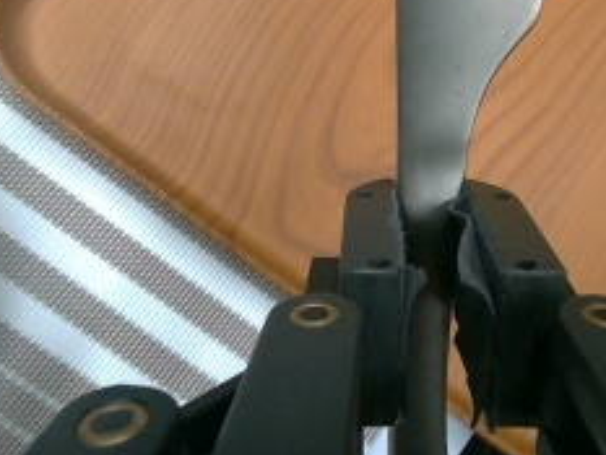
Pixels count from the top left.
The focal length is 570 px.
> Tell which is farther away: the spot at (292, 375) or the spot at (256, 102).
The spot at (256, 102) is the farther one.
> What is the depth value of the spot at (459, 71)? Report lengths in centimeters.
Estimated at 9.0 centimeters.
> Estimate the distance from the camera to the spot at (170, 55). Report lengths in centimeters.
The camera is 21.1 centimeters from the spot at (170, 55).
